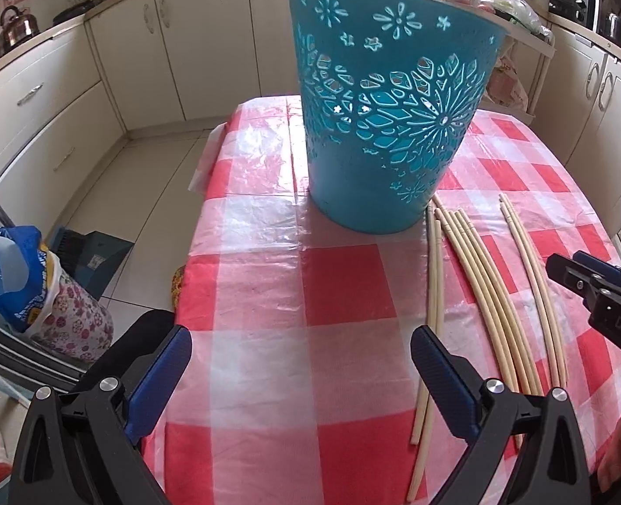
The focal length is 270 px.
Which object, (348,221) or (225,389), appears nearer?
(225,389)

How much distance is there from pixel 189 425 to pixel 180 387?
24mm

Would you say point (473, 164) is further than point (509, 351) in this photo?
Yes

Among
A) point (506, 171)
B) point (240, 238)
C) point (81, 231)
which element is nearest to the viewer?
point (240, 238)

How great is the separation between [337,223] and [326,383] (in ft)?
0.375

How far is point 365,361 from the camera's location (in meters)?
0.142

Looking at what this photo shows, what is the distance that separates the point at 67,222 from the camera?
77.7 cm

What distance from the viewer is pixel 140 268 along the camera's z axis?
68.6 centimetres

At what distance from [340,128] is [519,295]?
0.595ft

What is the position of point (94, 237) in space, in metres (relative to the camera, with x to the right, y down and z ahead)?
(-0.763, -0.054, 0.730)

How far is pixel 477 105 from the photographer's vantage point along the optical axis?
11.3 cm

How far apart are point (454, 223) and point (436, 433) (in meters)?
0.161

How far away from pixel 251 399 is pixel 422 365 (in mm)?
89

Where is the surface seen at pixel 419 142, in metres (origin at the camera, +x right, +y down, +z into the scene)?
(0.057, -0.057, 0.125)

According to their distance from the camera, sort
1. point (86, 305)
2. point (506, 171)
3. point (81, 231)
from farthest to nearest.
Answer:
point (81, 231) → point (86, 305) → point (506, 171)

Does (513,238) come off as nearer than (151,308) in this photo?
Yes

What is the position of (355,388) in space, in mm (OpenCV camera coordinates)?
(25, 74, 132)

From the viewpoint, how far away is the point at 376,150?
0.440ft

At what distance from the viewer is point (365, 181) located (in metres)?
0.156

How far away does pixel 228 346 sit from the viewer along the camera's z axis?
14.5 centimetres

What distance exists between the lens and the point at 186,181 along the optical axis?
89.5 centimetres

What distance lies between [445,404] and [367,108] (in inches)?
5.14

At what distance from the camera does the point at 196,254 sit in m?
0.182
